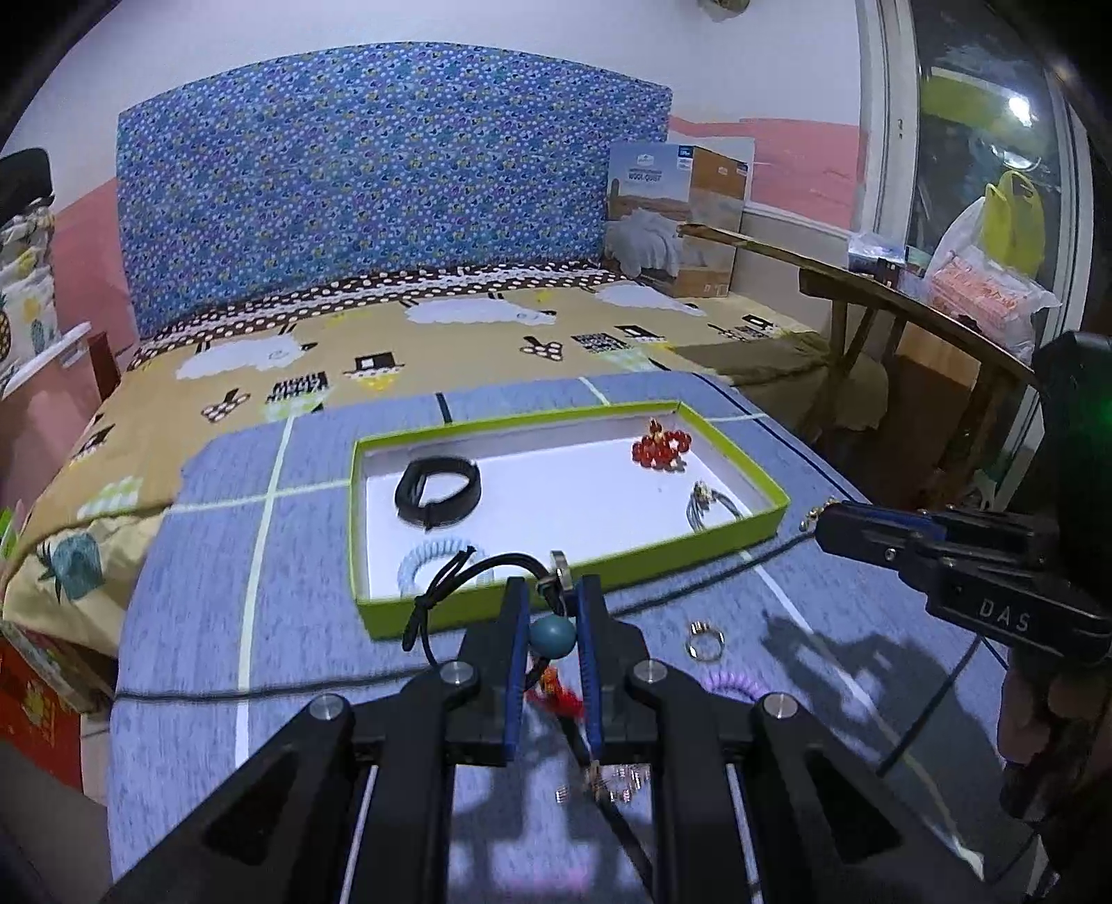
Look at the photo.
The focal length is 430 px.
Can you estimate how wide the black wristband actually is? 57 mm
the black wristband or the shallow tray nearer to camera the black wristband
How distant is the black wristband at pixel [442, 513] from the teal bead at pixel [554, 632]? 170 mm
